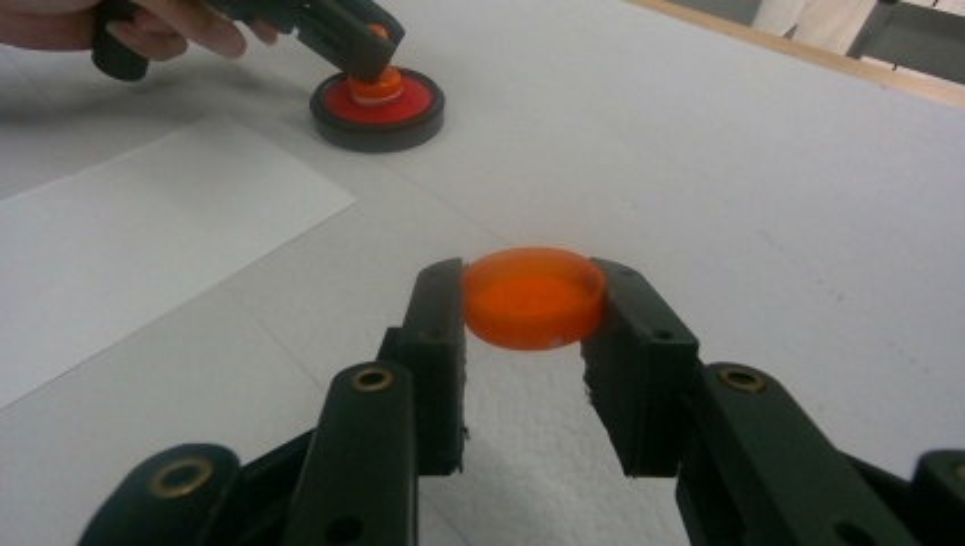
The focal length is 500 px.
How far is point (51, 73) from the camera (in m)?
0.28
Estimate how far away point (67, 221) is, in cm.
19.9
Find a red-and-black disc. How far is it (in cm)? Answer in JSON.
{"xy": [390, 128], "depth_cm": 23.7}
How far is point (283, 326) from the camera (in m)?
0.17
